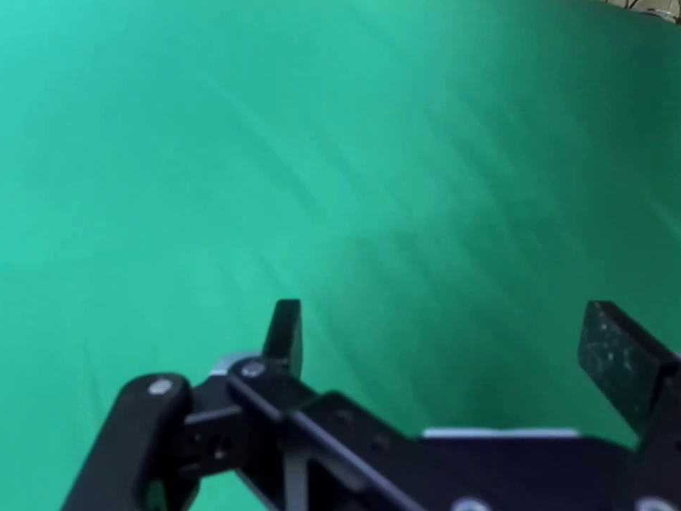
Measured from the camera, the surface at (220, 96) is 411mm away.
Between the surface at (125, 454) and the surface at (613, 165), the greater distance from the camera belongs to the surface at (613, 165).
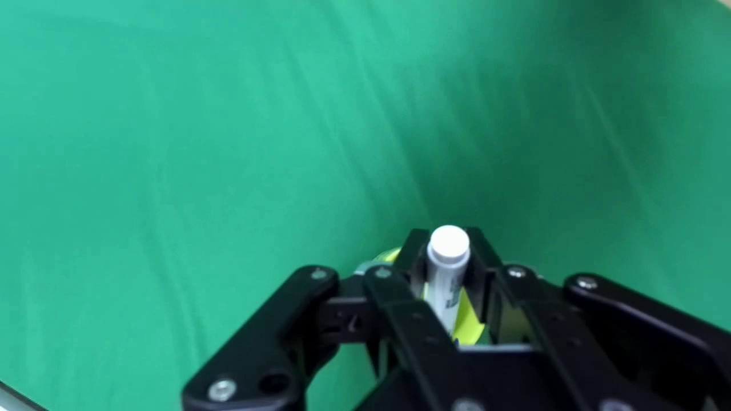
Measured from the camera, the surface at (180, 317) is 361mm away.
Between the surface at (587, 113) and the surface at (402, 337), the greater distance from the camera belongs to the surface at (587, 113).
